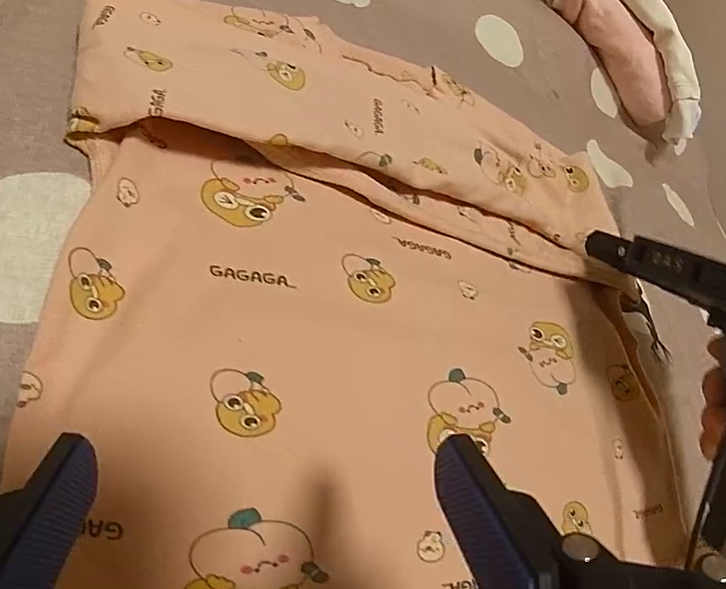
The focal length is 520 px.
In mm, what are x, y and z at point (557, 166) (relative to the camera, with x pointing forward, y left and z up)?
(406, -165, 105)

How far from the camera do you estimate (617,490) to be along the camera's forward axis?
0.820 feet

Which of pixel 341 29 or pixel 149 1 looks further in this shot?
pixel 341 29

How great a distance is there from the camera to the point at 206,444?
0.509ft

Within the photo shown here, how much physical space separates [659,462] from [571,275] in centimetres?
13.6

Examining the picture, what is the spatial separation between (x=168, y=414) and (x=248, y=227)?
0.301 feet

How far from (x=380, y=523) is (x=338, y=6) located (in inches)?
15.50

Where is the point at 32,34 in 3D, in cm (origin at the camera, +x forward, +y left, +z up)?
(21.3, 17.1, 14.4)

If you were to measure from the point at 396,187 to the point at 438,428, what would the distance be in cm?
13.2

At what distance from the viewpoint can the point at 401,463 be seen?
0.621 feet

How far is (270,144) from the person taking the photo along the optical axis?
0.744 feet

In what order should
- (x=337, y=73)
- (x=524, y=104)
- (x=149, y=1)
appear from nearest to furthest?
(x=149, y=1) → (x=337, y=73) → (x=524, y=104)

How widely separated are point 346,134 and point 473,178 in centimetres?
8.6

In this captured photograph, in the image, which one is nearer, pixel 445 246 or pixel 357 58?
pixel 445 246

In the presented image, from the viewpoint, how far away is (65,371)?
14.1 cm

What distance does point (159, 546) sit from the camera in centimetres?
13.0

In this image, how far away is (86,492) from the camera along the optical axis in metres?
0.095

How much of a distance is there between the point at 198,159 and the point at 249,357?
0.321 feet

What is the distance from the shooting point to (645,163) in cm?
60.0

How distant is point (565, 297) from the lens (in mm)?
310

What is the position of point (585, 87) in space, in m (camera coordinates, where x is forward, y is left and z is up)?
(0.575, -0.287, 0.253)

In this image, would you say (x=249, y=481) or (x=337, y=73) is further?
(x=337, y=73)

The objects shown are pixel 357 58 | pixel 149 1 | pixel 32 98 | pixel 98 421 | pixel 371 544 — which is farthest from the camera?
pixel 357 58
